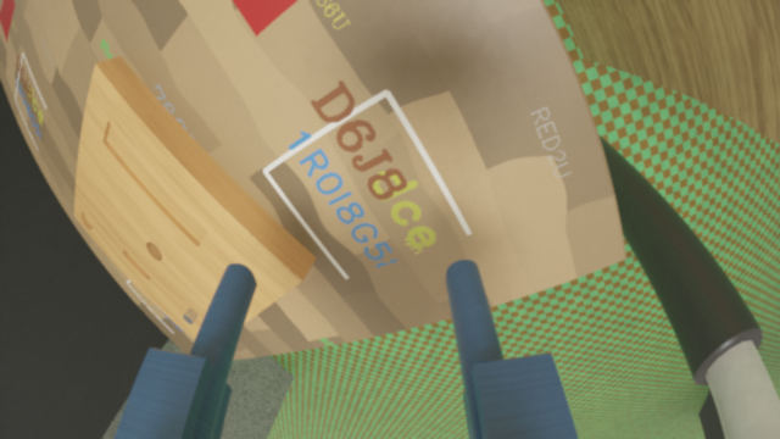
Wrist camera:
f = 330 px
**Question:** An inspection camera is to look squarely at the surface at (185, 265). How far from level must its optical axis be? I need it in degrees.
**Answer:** 90°

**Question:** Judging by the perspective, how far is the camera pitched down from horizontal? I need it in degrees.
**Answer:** 56°

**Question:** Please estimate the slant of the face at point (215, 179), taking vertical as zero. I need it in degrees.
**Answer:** 0°

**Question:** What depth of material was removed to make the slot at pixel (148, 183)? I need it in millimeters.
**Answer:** 4mm

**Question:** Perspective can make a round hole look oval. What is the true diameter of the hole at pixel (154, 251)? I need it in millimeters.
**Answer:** 19mm

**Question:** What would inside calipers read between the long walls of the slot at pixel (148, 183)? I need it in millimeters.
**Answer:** 23mm

